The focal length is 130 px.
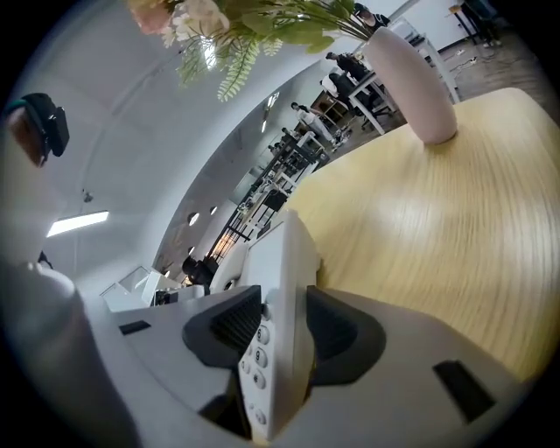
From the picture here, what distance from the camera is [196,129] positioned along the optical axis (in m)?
2.47

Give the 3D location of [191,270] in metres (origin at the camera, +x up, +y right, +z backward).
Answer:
(-0.691, -1.254, -1.546)

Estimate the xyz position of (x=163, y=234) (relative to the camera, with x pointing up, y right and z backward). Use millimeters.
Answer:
(-346, -2875, -2548)

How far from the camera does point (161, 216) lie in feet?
8.21

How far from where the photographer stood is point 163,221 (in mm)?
2525

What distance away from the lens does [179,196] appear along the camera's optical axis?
256.4cm

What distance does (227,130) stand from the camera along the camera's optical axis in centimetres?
265.1

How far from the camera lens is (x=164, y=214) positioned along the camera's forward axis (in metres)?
2.52

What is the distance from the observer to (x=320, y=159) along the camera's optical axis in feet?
9.57

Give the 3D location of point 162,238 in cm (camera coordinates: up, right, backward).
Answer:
(-43.3, -291.6, -255.0)

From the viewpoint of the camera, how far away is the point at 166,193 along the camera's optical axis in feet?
8.15

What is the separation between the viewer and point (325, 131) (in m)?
3.17
